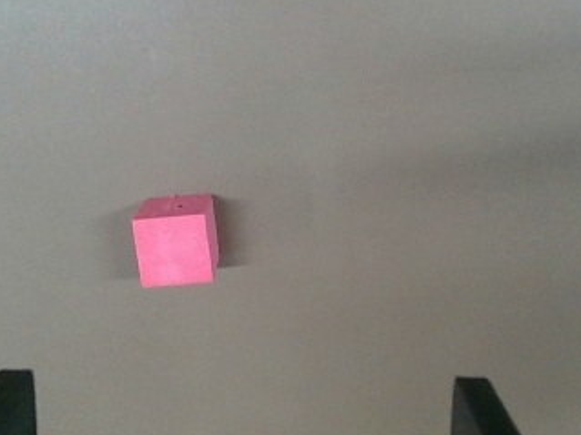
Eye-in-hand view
Tell me the width of the pink cube in the real world. Roughly is fine.
Answer:
The pink cube is roughly 7 centimeters across.
Can you tell how far the pink cube is from the camera? Roughly is fine.
Answer:
The camera depth at the pink cube is 57 centimeters.
